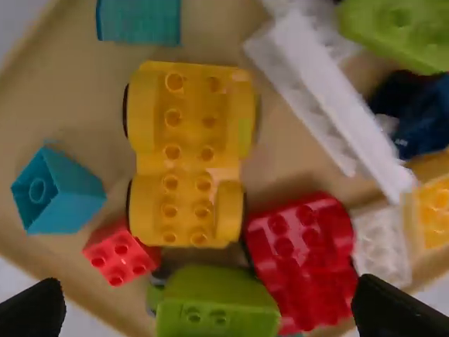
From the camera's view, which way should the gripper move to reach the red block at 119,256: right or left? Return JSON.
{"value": "left"}

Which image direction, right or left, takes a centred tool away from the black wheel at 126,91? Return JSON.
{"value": "right"}

